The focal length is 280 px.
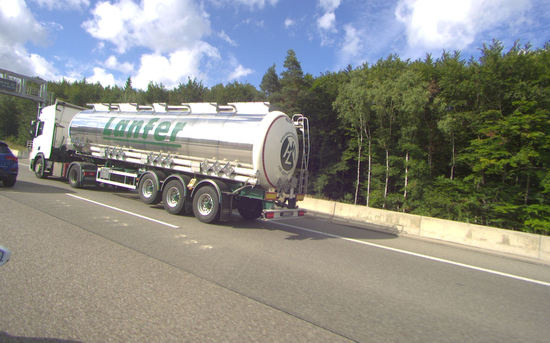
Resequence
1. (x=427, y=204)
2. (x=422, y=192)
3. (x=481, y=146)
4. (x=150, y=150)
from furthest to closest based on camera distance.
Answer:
(x=427, y=204) → (x=422, y=192) → (x=481, y=146) → (x=150, y=150)

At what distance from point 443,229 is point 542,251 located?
9.20ft

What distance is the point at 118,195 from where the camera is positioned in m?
11.9

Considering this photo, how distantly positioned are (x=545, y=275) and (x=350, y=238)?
485 cm

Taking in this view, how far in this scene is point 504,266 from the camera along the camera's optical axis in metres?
7.59

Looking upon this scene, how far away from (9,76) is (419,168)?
4960cm

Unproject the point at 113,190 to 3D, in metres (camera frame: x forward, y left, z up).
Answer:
(13.13, 7.57, -0.52)

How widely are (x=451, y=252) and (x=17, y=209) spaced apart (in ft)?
39.1

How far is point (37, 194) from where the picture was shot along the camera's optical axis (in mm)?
9308

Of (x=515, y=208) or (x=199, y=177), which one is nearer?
(x=199, y=177)

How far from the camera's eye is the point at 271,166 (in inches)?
291

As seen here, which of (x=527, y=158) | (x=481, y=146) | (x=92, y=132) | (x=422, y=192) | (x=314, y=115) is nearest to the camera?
(x=314, y=115)

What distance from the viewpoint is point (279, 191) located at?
7861mm

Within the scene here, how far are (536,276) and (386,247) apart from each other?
11.4 ft

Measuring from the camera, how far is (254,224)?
8.92 m

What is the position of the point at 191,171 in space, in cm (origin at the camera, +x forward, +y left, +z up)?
(876, 263, 24)

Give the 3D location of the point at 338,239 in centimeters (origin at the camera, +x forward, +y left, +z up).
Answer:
(836, -184, -173)

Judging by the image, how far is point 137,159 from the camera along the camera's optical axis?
10220 mm

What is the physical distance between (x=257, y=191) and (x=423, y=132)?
2820 centimetres

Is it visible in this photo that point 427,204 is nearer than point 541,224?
No

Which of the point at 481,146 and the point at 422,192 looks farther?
the point at 422,192

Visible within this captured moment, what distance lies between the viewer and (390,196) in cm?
3428

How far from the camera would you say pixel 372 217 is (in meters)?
11.9
